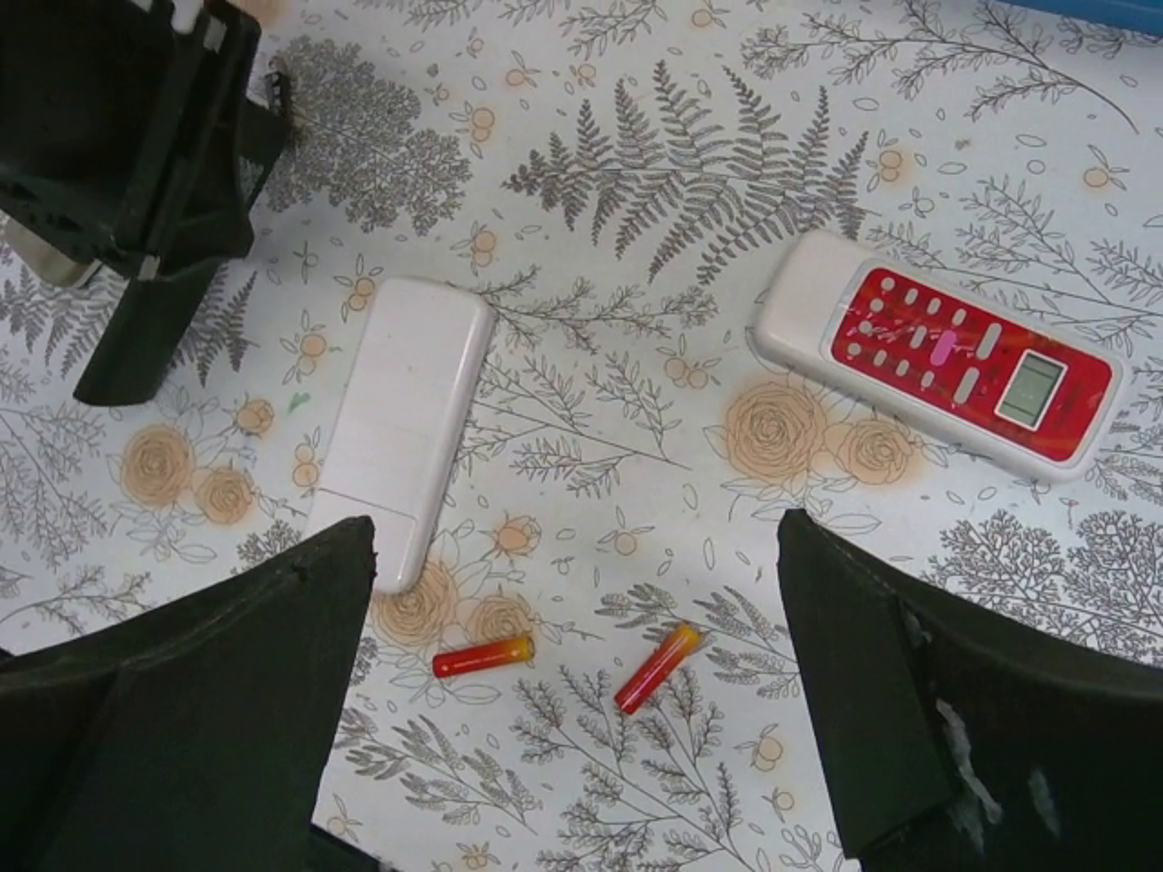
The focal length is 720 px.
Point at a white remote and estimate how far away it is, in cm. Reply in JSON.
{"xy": [1007, 386], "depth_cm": 26.5}
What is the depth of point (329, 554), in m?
0.124
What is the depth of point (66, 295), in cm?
36.2
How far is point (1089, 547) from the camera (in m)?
0.270
